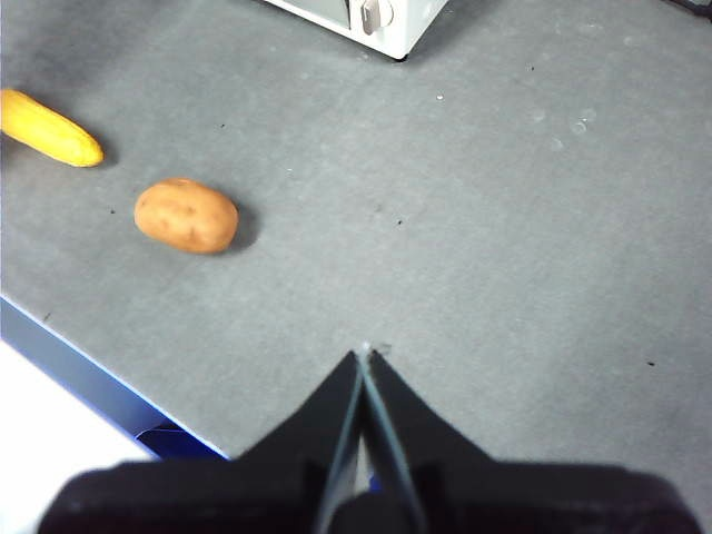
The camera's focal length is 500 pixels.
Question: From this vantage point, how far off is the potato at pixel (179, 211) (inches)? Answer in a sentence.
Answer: The potato at pixel (179, 211) appears at a camera distance of 16.8 in.

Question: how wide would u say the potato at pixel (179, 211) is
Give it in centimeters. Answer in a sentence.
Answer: Width-wise, the potato at pixel (179, 211) comes in at 5.9 cm.

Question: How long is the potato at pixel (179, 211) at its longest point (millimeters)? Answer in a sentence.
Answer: The maximum extent of the potato at pixel (179, 211) is roughly 87 mm.

